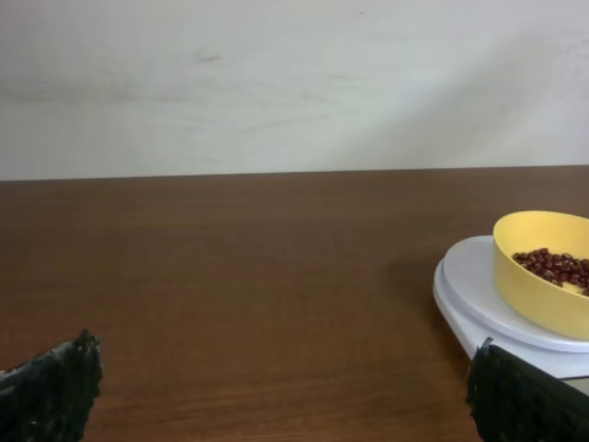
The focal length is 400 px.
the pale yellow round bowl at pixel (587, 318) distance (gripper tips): 255 mm
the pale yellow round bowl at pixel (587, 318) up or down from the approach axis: down
